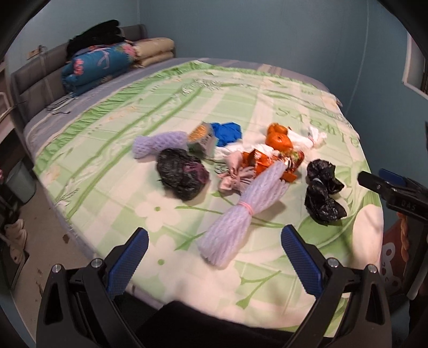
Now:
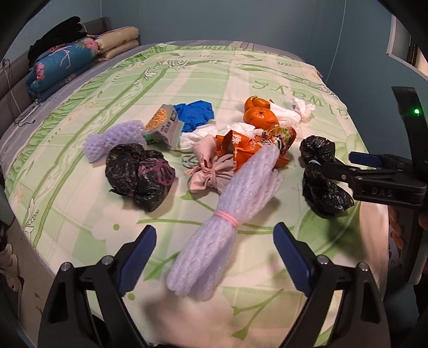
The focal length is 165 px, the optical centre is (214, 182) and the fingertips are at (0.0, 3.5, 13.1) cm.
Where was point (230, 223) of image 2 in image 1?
[247, 210]
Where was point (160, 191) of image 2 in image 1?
[198, 186]
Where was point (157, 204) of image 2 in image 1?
[194, 195]
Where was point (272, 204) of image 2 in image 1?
[279, 207]
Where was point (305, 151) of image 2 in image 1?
[310, 171]
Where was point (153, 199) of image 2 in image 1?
[192, 190]
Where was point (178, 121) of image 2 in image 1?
[214, 137]
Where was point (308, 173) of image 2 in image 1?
[309, 187]
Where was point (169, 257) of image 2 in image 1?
[198, 234]
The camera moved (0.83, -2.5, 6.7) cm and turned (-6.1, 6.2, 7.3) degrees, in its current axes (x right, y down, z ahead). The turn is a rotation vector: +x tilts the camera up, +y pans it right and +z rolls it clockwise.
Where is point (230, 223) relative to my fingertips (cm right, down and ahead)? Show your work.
Same point in image 1: (247, 210)
Lens distortion: small
With the camera's turn undone = (247, 210) rotated by (6.1, -6.2, -7.3) degrees = (231, 189)
Disparity in y = 189 - 223 = -34 px
Pixels from centre = 189 - 182 = 7 px
Depth = (focal length * move down - pixels from centre * move ahead) / disparity = (165 * (-2.5) - 7 * 6.7) / (-34) = (-412.5 - 46.9) / (-34) = -459.4 / (-34) = 13.5 cm
Right of the camera ~ 1.4 cm
Down from the camera ~ 3.5 cm
From the fingertips = (right, down, depth) - fingertips = (1.4, 3.5, 13.5) - (0.0, 3.5, 13.1) = (1.4, 0.0, 0.4) cm
Between the fingers? yes
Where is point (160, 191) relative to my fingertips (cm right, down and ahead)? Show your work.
Same point in image 1: (198, 186)
Lens distortion: too large to triangulate
Depth ~ 17.3 cm
Right of the camera = (x - centre x) * depth / focal length = (160 - 214) * 17.3 / 165 = -5.7 cm
Down from the camera = (y - centre y) * depth / focal length = (191 - 182) * 17.3 / 165 = 0.9 cm
From the fingertips = (right, down, depth) - fingertips = (-5.7, 0.9, 17.3) - (0.0, 3.5, 13.1) = (-5.7, -2.6, 4.2) cm
Between the fingers? no
